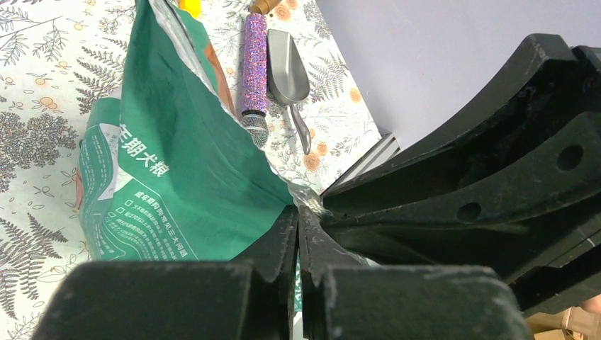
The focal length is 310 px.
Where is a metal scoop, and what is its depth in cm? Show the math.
Pixel: (286, 74)
Opposite edges: (270, 29), (310, 147)
Span in the image = √((310 - 270)² + (147 - 29)²) = 125 px
Real span ≈ 22.8 cm
Distance from the camera = focal length · real span / span in the image = 310 · 22.8 / 125 = 56.5 cm
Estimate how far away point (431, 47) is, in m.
0.616
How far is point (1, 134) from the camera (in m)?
0.332
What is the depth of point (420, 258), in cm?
14.1
